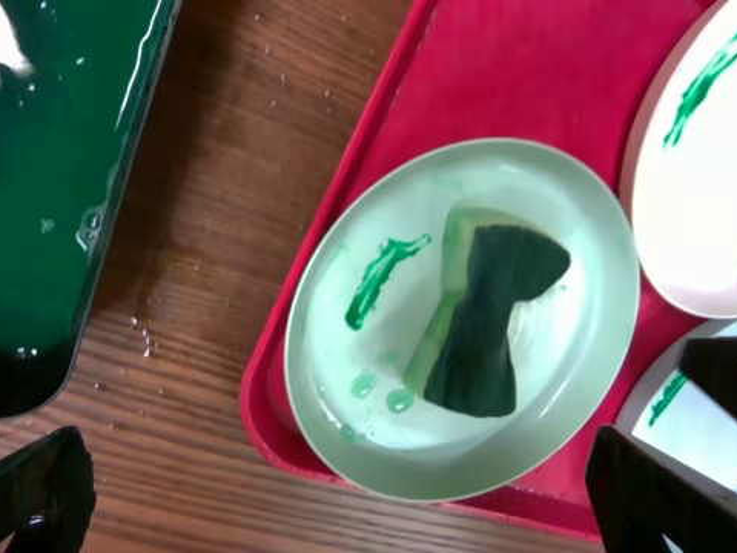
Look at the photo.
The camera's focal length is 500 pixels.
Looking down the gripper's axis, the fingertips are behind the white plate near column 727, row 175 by 194 mm.
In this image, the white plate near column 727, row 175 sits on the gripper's right.
